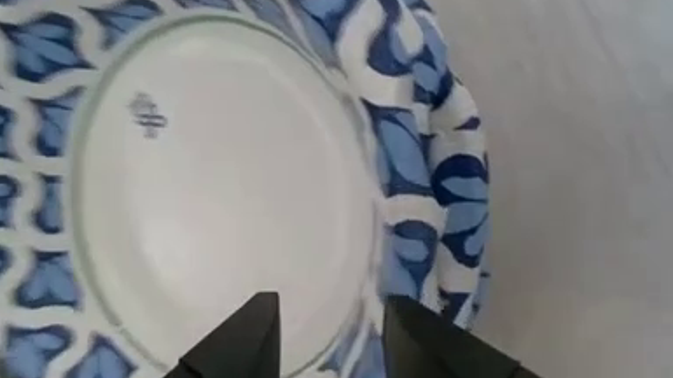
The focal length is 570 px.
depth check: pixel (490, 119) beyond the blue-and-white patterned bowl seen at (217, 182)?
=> no
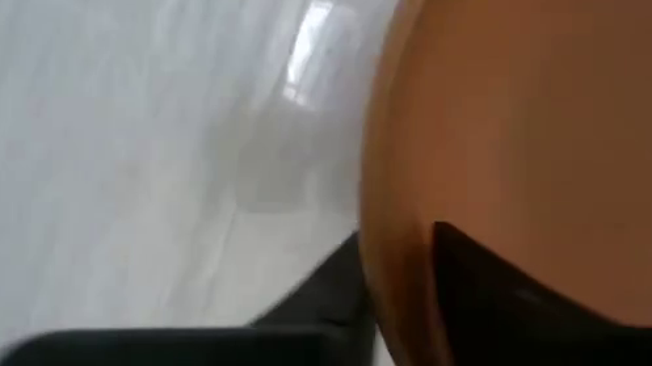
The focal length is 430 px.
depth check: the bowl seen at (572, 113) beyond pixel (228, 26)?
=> no
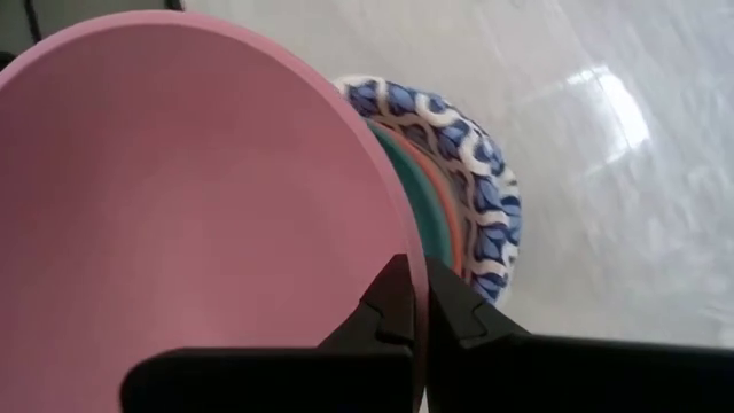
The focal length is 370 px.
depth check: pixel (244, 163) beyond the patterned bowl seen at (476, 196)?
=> no
